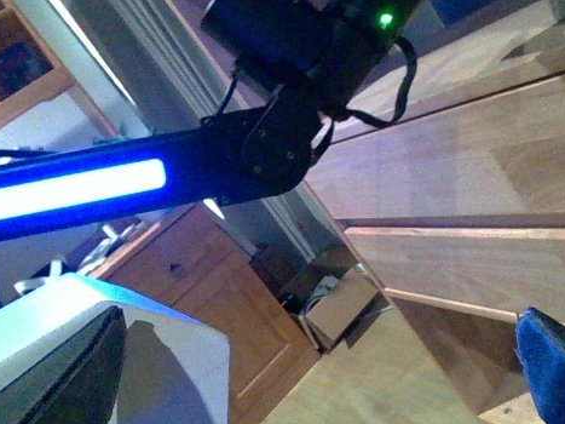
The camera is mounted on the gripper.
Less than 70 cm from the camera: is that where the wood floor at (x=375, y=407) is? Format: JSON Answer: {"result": false}
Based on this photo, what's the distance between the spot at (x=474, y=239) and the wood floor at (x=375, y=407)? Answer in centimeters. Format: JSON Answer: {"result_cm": 98.6}
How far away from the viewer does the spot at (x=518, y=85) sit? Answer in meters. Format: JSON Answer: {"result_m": 0.400}
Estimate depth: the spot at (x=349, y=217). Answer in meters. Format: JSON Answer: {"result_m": 0.807}
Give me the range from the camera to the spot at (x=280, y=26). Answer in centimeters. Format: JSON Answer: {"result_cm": 31.3}
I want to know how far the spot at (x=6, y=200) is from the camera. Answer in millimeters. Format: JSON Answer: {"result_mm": 305}
